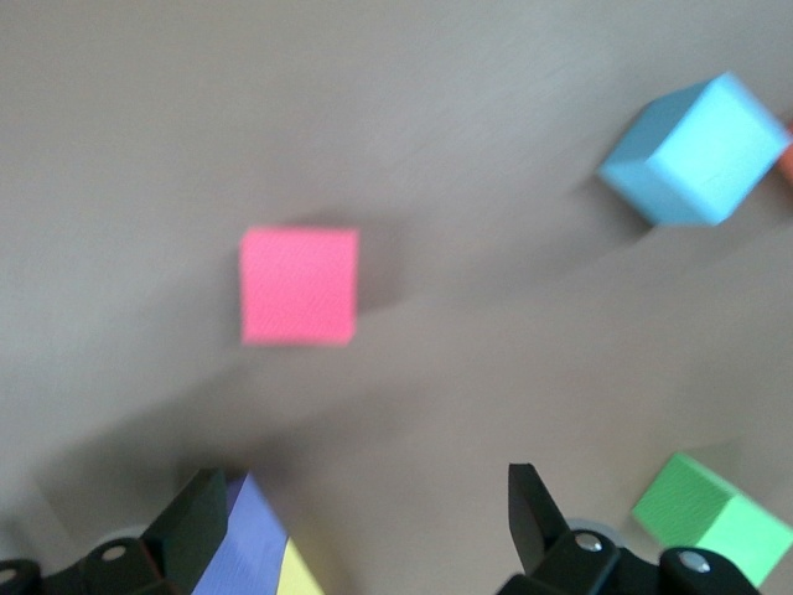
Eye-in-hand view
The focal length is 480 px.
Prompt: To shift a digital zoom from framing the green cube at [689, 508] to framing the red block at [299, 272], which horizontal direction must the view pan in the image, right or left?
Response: left

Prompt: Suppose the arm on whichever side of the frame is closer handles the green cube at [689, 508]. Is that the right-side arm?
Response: yes

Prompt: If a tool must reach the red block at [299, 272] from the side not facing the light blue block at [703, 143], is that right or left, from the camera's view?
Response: left

